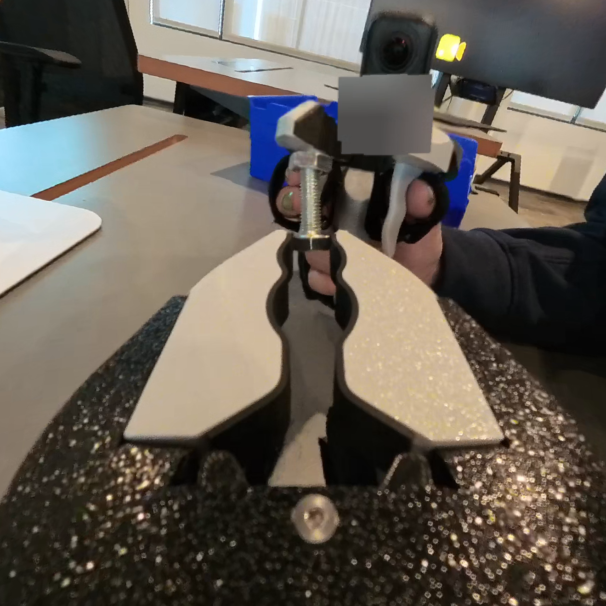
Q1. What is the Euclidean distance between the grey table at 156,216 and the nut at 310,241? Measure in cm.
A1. about 28 cm

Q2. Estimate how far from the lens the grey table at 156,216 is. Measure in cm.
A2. about 35 cm

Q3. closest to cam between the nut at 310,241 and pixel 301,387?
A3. the nut at 310,241

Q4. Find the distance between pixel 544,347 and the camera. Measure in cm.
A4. about 30 cm

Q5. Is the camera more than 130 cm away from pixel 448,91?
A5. yes

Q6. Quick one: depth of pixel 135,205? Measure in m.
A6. about 0.36 m

